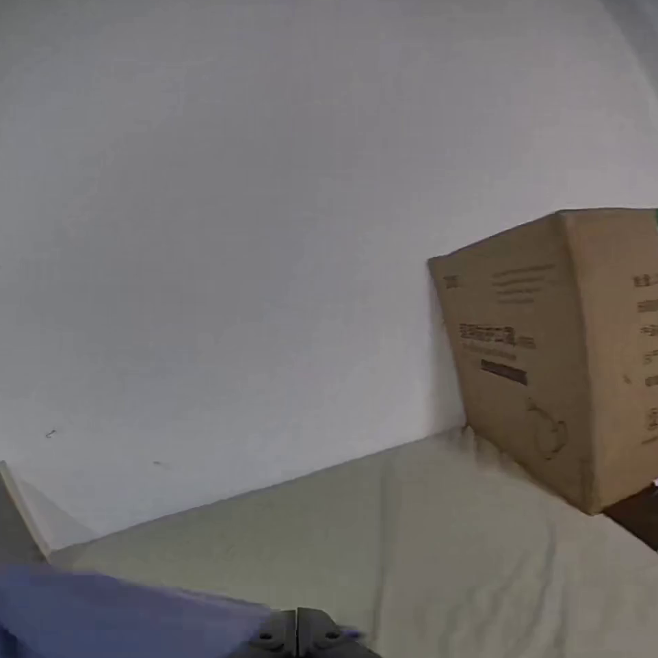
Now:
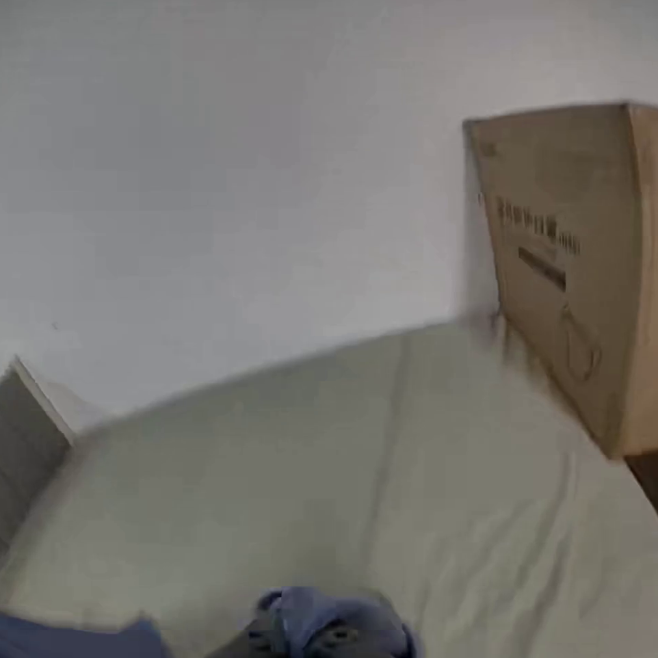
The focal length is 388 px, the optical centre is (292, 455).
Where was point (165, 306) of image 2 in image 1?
[159, 424]
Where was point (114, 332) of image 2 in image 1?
[106, 446]
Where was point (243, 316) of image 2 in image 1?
[233, 438]
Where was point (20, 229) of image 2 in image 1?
[29, 331]
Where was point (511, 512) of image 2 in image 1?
[510, 573]
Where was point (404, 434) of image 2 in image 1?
[397, 529]
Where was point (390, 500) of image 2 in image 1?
[394, 582]
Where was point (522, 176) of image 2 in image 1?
[480, 296]
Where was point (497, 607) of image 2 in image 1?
[519, 648]
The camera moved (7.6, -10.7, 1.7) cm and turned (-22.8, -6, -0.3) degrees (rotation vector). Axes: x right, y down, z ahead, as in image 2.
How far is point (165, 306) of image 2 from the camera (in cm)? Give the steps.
In image 1: (159, 424)
Lens distortion: too large to triangulate
Estimated depth ~ 101.9 cm
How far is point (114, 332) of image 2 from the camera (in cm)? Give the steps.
In image 1: (106, 446)
Lens distortion: too large to triangulate
Estimated depth ~ 108.3 cm
